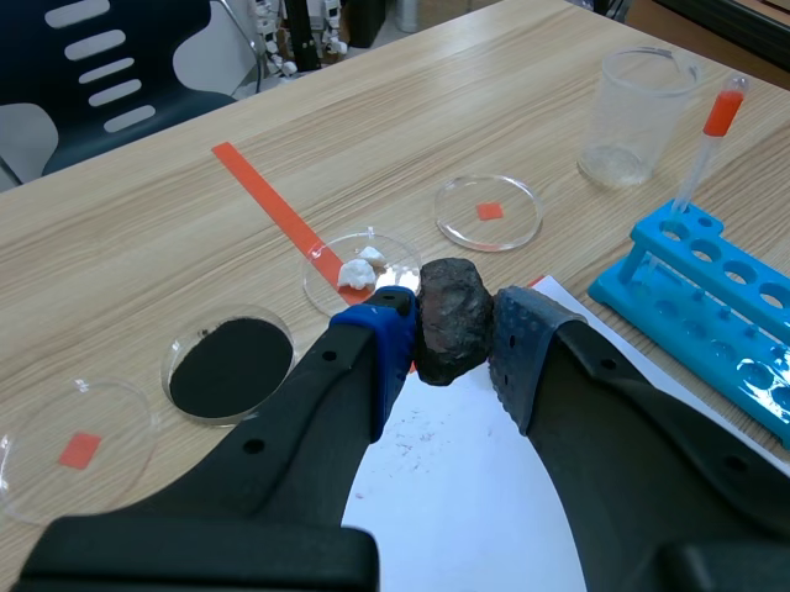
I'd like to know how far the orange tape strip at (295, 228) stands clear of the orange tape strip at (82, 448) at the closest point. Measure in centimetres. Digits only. 17.8
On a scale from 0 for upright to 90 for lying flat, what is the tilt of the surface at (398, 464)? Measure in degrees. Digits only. 90
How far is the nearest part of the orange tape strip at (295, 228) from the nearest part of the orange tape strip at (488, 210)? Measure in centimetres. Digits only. 12.2
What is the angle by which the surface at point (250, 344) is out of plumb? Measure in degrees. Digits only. 88
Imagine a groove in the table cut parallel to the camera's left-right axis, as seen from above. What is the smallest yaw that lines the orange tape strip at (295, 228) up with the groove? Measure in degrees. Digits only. 53
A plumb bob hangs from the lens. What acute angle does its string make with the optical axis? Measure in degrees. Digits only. 38
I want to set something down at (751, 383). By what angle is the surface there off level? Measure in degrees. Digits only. 2
